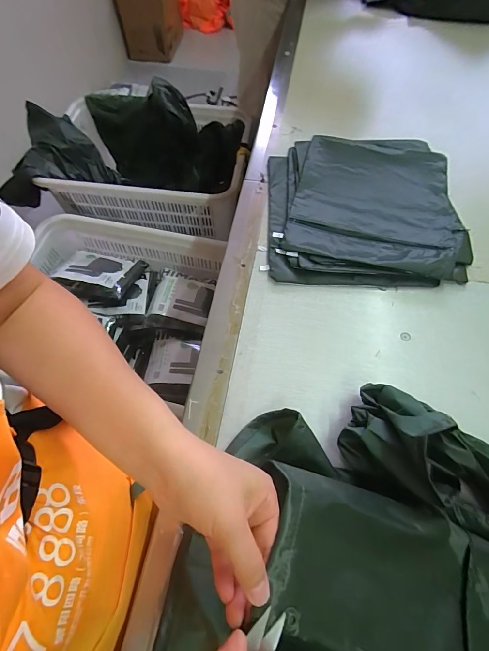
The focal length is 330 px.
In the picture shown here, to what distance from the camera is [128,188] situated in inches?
47.84

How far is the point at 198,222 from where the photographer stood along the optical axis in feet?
4.402

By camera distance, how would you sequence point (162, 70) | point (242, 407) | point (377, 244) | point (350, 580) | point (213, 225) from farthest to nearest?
point (162, 70), point (213, 225), point (377, 244), point (242, 407), point (350, 580)

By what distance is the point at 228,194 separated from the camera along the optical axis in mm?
1186

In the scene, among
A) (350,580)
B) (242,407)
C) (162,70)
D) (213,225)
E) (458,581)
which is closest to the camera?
(350,580)

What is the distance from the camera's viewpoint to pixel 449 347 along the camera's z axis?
1.538 ft

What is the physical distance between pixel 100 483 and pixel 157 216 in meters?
1.198

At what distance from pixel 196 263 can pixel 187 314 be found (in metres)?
0.214

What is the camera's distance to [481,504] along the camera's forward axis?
1.194ft

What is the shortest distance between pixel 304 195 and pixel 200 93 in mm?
2058

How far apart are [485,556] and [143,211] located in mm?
1371

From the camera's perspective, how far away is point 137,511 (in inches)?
14.17

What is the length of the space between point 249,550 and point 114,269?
109.0 centimetres

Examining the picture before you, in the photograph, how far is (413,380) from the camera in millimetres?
443

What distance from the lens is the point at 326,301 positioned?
508mm

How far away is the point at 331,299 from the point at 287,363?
129mm

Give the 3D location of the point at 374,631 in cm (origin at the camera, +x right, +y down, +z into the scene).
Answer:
(9.3, 21.8, 23.8)

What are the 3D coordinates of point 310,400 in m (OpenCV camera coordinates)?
(0.086, 0.098, 0.432)

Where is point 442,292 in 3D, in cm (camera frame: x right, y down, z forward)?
(30.4, -5.1, 51.3)

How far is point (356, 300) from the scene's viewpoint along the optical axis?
508 mm

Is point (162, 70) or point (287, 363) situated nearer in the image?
point (287, 363)

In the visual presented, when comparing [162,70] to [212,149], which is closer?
[212,149]
